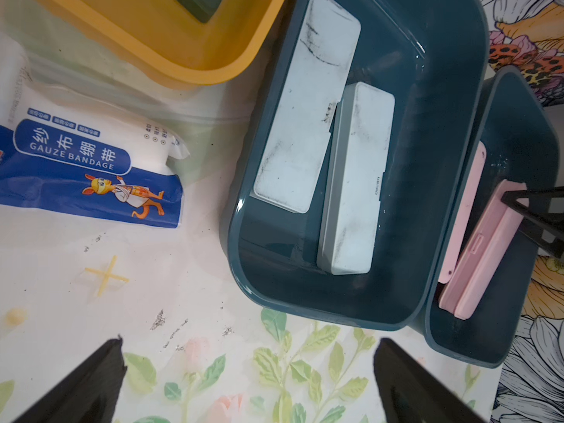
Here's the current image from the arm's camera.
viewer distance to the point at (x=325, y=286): 0.30 m
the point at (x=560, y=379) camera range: 0.60 m
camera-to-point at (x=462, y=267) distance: 0.43 m
